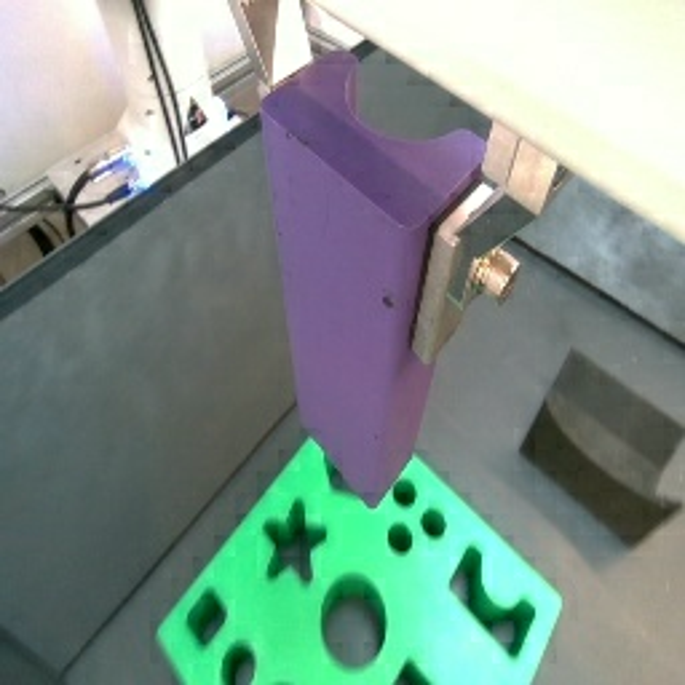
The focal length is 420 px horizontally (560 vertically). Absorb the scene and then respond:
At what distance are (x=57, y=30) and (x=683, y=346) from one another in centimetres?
95.7

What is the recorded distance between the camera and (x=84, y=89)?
2.368 ft

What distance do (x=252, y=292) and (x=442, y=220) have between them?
1.161 feet

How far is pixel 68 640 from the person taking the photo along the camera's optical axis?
358 mm

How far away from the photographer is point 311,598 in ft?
1.104

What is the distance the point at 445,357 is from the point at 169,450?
31.9 cm

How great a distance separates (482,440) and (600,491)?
0.113 m

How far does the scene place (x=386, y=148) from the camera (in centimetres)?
12.4

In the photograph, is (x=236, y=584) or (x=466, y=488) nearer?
(x=236, y=584)

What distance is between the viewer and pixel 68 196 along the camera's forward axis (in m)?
0.601

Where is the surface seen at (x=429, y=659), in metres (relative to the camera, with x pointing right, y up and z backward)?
(0.072, -0.178, -0.314)

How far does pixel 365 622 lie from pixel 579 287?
1.410 ft

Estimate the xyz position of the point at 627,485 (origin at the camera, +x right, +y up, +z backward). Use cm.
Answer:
(25.8, -9.3, -36.6)

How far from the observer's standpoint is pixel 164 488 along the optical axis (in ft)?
1.313

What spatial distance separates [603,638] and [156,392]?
435mm

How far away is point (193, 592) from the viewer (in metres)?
0.341

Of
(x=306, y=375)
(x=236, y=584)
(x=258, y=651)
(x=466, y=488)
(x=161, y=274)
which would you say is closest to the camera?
(x=306, y=375)

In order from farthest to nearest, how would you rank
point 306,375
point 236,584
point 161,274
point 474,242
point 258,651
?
point 161,274, point 236,584, point 258,651, point 306,375, point 474,242

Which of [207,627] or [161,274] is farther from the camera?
[161,274]

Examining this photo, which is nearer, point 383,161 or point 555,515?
point 383,161

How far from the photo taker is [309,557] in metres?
0.398

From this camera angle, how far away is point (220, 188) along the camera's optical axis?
1.409 feet

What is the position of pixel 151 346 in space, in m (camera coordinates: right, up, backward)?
(-0.173, -0.001, -0.393)
